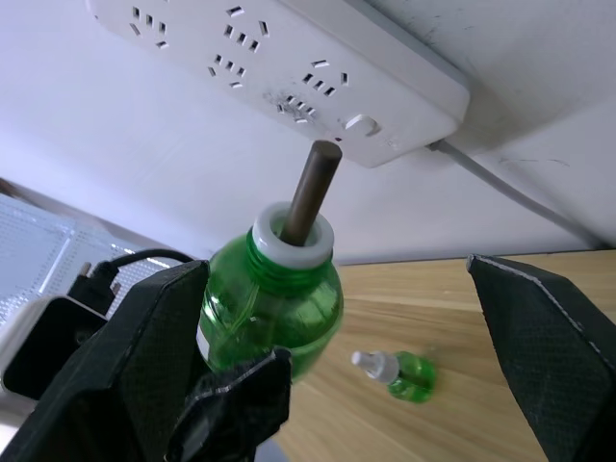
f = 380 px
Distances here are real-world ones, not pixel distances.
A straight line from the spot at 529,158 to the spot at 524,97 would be 56 millimeters long.
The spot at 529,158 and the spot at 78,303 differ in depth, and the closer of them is the spot at 78,303.
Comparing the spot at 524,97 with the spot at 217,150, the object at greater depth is the spot at 217,150.
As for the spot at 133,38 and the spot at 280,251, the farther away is the spot at 133,38.
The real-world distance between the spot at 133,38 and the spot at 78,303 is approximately 135 millimeters.
